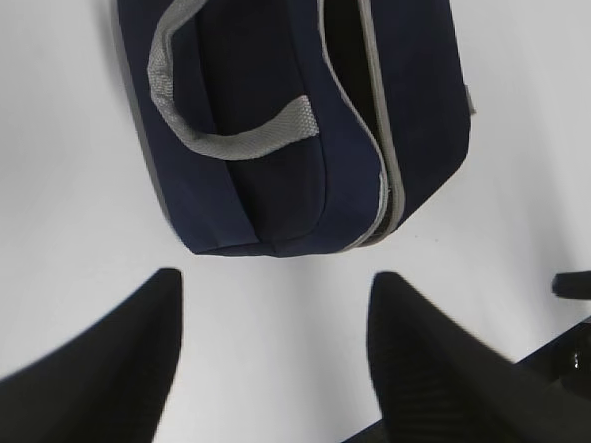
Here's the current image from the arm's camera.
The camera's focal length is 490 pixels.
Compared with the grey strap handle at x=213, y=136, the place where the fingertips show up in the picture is lower.
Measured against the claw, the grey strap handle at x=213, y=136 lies left.
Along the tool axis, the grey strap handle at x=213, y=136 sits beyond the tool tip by 18 cm.
